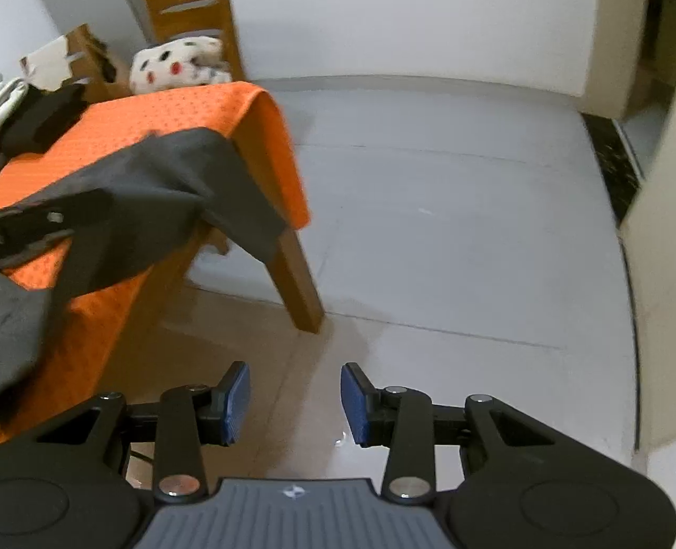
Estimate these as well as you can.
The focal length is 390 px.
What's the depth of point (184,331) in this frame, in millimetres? About 1199 millimetres
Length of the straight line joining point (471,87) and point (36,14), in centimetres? About 208.3 centimetres
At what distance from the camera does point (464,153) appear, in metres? About 1.465 metres
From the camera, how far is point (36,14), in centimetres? About 102.6 centimetres
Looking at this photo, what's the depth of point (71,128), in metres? About 0.621 metres
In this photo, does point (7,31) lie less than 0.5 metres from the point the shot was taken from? No
